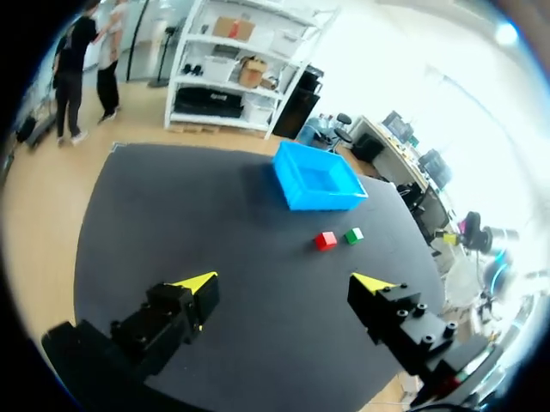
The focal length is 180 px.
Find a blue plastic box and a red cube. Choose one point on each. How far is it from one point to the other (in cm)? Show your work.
Blue plastic box: at (318, 180), depth ≈ 51.4 cm
Red cube: at (325, 240), depth ≈ 35.3 cm
Offset in the image plane ≈ 14.8 cm
Depth offset = 51.4 - 35.3 = 16.1 cm
Straight-line distance = sqrt(offset in the image plane^2 + depth offset^2) = sqrt(14.8^2 + 16.1^2) = 21.9 cm
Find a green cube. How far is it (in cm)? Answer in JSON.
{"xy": [354, 236], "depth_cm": 40.8}
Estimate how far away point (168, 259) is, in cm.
22.5
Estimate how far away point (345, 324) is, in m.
0.282
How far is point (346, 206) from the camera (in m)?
0.477
